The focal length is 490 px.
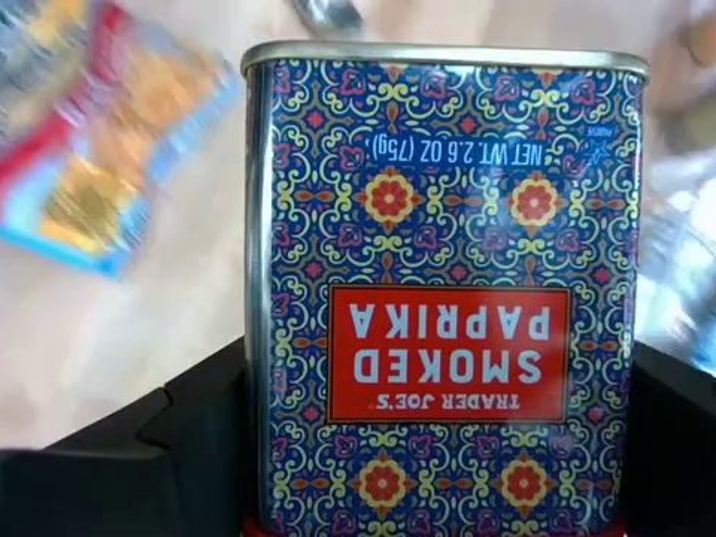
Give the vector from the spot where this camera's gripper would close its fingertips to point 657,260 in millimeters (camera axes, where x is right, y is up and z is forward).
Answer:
(171, 23, 185)

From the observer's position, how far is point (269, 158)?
7.1 centimetres

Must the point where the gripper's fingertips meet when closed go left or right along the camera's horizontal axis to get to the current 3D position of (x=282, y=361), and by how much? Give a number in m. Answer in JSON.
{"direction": "left", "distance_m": 0.028}

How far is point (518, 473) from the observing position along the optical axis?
0.073 meters

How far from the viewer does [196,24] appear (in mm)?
278

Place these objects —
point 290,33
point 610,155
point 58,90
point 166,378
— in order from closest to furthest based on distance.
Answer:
point 610,155
point 58,90
point 166,378
point 290,33

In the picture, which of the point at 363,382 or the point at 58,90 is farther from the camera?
the point at 58,90

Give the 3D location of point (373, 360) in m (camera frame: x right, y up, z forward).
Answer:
(0.002, -0.014, 0.073)

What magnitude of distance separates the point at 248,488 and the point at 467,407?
0.137 feet

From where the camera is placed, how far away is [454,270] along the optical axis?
0.072 metres

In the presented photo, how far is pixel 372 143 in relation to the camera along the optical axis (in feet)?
0.231

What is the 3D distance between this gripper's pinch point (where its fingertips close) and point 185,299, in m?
0.186

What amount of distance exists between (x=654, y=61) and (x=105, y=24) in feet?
1.341

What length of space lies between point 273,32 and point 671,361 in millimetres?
283

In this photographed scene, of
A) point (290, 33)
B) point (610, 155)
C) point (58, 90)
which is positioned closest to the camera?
point (610, 155)

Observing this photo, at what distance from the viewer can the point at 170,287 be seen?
0.259 meters

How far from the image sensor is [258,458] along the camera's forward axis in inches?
2.93

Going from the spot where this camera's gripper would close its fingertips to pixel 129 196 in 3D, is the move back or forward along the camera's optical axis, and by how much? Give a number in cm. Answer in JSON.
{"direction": "forward", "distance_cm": 11.2}

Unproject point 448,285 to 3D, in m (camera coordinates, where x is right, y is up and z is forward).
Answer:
(0.014, -0.003, 0.072)

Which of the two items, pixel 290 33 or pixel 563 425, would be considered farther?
pixel 290 33

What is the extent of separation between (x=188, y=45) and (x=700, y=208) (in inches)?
16.00

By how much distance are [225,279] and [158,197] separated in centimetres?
5.5

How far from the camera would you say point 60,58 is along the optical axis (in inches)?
8.76

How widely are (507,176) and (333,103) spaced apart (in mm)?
27

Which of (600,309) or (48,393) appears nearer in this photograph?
(600,309)

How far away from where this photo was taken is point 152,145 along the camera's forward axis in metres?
0.226

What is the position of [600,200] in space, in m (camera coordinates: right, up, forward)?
(0.036, 0.010, 0.071)
